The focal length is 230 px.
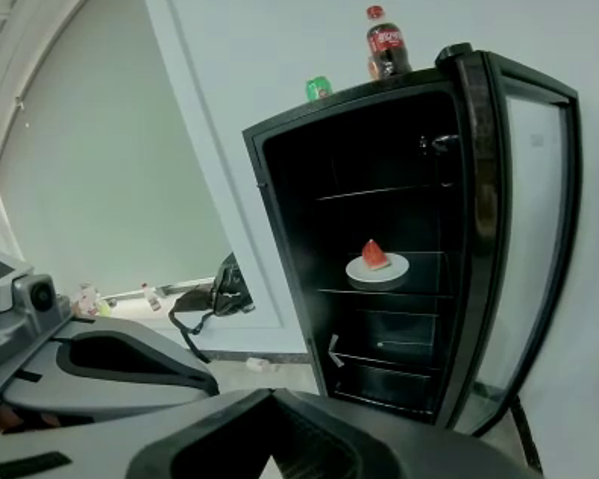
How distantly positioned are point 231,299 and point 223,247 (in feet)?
0.864

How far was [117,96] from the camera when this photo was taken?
0.856 meters

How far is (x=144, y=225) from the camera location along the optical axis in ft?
3.826

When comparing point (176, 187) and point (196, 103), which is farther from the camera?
point (176, 187)

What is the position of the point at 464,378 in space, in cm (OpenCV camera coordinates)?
(33.1, 25.3, 34.6)

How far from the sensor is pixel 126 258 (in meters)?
1.334

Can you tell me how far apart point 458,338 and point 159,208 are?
4.340 ft

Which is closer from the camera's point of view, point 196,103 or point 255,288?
point 196,103

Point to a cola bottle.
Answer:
(384, 41)

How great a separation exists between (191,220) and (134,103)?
0.641 metres

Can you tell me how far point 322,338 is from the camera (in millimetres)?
598

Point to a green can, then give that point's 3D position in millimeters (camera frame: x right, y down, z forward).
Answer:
(317, 87), at (55, -413, 582)

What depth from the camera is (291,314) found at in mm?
1042

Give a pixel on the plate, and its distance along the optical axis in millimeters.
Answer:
[376,269], 575 millimeters

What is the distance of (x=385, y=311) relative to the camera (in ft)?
2.499

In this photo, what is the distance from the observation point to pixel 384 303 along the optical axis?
0.769 metres

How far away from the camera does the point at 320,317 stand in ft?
1.935

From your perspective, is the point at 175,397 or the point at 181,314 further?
the point at 181,314

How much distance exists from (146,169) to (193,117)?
1.445 feet

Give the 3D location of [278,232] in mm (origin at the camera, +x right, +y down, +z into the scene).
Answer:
(-45, -15, 490)
